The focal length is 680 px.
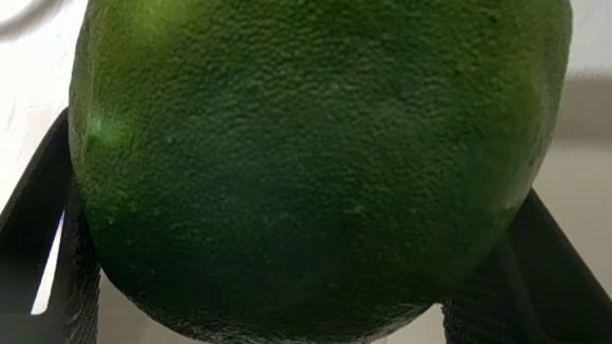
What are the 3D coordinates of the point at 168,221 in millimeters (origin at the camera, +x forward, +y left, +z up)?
(78, 16, -6)

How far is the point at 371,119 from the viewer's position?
70mm

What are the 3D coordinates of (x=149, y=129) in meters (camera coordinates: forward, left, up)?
(0.074, 0.018, 0.005)

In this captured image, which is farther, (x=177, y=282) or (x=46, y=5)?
(x=46, y=5)

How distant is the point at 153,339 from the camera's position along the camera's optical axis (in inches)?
12.62

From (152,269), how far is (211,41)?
31mm

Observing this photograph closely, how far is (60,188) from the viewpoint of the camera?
9.5 centimetres

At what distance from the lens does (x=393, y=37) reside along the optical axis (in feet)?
0.222

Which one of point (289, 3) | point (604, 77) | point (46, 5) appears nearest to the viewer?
point (289, 3)

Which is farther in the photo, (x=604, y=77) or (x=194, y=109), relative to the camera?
(x=604, y=77)

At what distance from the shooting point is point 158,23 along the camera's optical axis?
0.231ft

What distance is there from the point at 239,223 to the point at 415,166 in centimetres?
2.0

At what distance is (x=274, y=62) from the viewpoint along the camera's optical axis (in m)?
0.068

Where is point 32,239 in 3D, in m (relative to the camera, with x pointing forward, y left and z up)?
(0.086, 0.037, -0.009)

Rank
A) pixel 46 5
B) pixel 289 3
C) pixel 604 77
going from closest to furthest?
1. pixel 289 3
2. pixel 46 5
3. pixel 604 77

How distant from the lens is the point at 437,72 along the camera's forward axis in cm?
6.9

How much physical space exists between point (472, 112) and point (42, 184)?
2.36 inches

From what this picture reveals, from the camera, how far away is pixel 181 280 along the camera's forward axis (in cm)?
8.2

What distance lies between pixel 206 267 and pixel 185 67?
0.025m

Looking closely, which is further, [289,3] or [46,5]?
[46,5]

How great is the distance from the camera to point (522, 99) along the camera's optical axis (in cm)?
7.5
